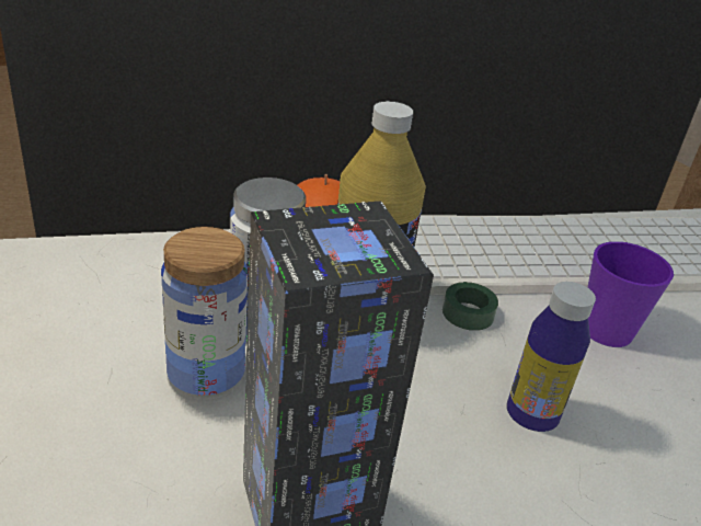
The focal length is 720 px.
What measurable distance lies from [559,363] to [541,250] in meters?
0.253

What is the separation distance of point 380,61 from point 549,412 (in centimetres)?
64.4

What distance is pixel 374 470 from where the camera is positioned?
16.68 inches

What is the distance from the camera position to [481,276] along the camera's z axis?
71.0 centimetres

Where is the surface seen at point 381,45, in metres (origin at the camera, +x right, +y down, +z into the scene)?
(0.045, -0.311, 1.030)

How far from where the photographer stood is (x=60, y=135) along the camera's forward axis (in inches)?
39.05

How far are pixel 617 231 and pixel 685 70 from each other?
1.722 feet

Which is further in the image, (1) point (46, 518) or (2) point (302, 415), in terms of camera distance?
(1) point (46, 518)

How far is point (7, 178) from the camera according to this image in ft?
8.613

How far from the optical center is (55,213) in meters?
1.056

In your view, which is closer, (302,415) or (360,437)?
(302,415)

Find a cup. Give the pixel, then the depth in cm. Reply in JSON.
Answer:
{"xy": [622, 296], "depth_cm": 62.6}

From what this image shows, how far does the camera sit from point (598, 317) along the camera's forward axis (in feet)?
2.145

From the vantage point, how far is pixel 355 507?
43.9 cm

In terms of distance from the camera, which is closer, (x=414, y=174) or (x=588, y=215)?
(x=414, y=174)

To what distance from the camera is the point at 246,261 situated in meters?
0.568

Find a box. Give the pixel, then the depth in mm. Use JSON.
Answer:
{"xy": [329, 361], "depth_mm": 359}

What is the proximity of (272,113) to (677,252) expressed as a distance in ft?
1.894

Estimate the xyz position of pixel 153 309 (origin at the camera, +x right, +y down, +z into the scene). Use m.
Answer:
(-0.175, 0.041, 0.642)

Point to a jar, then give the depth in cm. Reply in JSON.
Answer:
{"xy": [204, 309], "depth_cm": 50.8}
